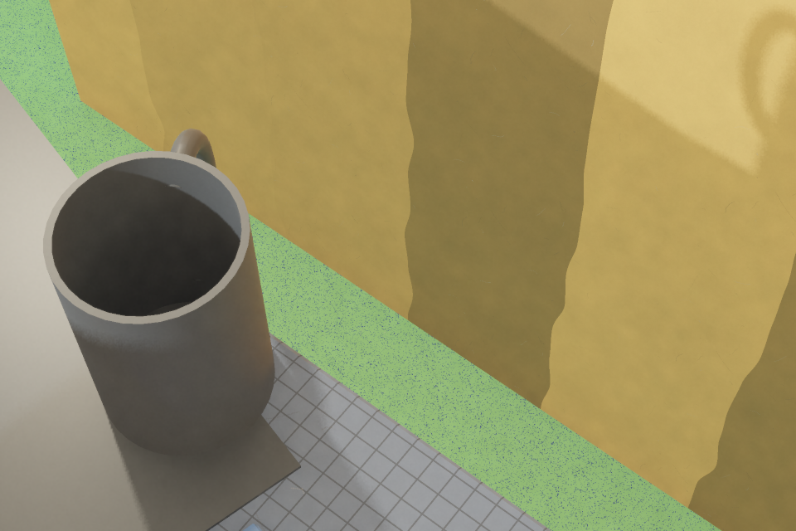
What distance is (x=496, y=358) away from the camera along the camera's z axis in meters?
1.34

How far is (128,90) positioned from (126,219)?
921mm

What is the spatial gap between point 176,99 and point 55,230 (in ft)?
2.92

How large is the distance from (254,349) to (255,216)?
0.92 metres

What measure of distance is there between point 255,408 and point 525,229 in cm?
57.7

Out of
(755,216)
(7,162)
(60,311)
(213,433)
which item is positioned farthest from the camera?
(755,216)

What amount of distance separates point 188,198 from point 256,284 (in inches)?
1.79

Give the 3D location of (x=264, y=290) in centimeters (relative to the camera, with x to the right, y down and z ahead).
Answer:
(-13.3, 2.5, 142.5)

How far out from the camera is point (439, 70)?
3.455 feet

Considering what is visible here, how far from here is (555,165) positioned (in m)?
1.04

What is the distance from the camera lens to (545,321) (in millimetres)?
1223

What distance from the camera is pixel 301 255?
4.747 ft

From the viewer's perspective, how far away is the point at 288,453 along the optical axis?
23.10 inches

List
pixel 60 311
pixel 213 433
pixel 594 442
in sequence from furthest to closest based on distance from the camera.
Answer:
pixel 594 442 > pixel 60 311 > pixel 213 433

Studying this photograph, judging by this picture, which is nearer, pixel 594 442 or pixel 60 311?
pixel 60 311

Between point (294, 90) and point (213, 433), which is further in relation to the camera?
point (294, 90)

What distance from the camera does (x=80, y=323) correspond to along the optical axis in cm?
51.0

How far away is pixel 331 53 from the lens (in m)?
1.14

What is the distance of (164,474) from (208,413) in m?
0.04

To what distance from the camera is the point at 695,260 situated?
1012 millimetres

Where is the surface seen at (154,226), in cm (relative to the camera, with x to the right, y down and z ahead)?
(-9.7, -1.6, 56.9)

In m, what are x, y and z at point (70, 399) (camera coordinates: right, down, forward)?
(-0.138, 0.056, 0.601)
